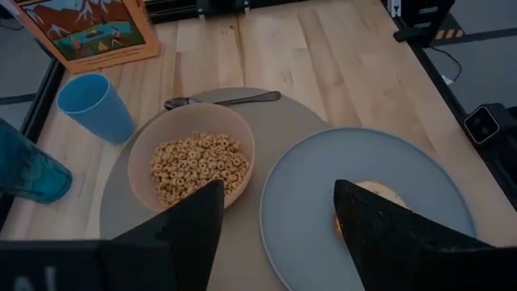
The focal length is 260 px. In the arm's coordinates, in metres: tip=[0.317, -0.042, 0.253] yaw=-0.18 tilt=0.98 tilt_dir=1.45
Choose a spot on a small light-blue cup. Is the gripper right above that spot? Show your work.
Small light-blue cup: pixel (85, 95)
Going straight down, the gripper lands at: (290, 286)
Gap right in the picture ≈ -0.309 m
Gap up in the picture ≈ 0.264 m
Picture right, in the arm's axes = (cos(yaw), sin(yaw)) = (cos(-0.18), sin(-0.18)) = (0.984, -0.179)
Picture up, in the arm's axes = (-sin(yaw), cos(yaw)) = (0.179, 0.984)
Move = gap right * picture right + gap up * picture up = -0.309 * (0.984, -0.179) + 0.264 * (0.179, 0.984) = (-0.257, 0.315) m
Target = tip + move = (0.317, -0.042) + (-0.257, 0.315) = (0.060, 0.273) m
Length of the move = sqrt((-0.257)^2 + 0.315^2) = 0.407 m
Lined up (within 0.02 m)? 0.407 >= 0.02, so no
